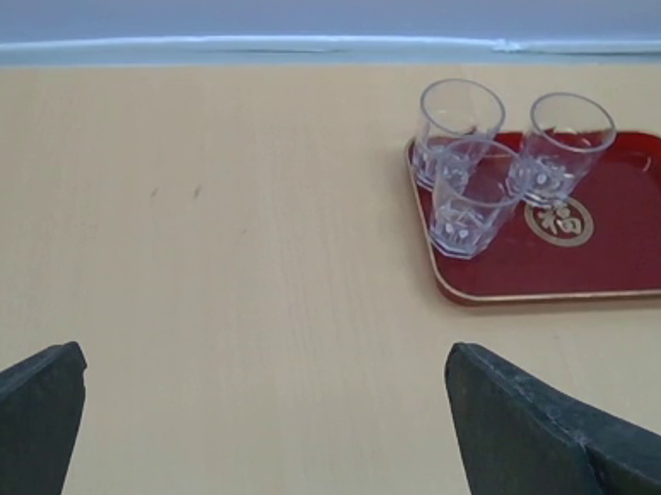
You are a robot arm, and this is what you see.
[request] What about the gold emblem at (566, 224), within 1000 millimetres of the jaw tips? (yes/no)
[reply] yes
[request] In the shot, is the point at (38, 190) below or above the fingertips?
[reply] above
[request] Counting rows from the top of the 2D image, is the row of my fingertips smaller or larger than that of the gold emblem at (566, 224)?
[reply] larger
